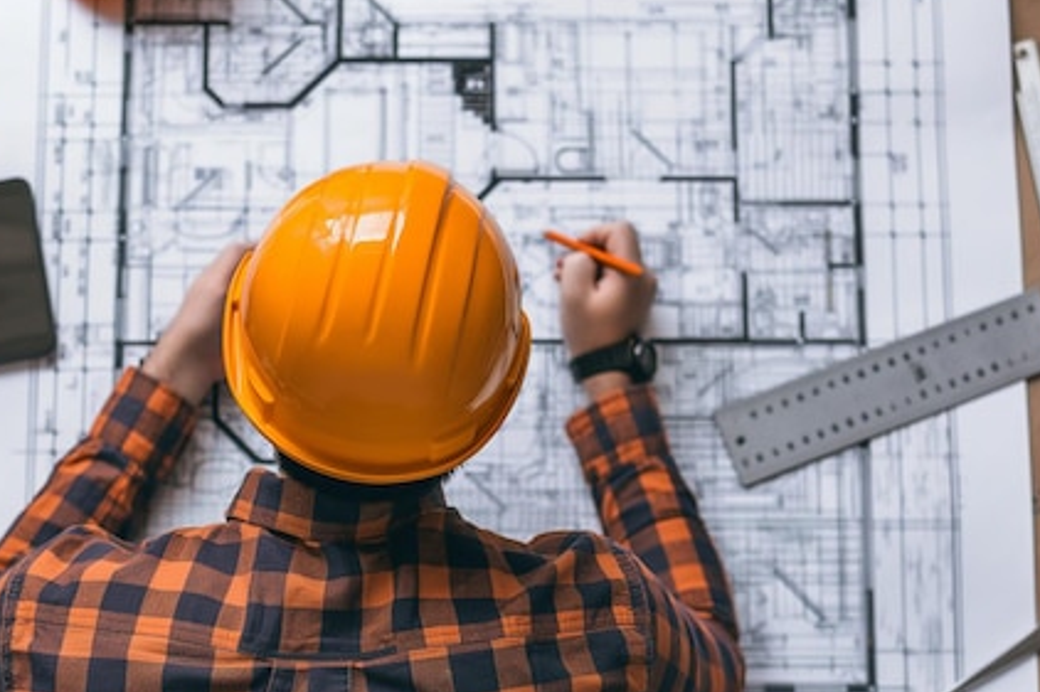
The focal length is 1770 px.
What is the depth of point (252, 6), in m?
1.61
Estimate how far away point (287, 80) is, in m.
1.60
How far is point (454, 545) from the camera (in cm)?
128.7
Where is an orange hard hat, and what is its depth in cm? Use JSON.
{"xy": [378, 326], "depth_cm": 120.2}
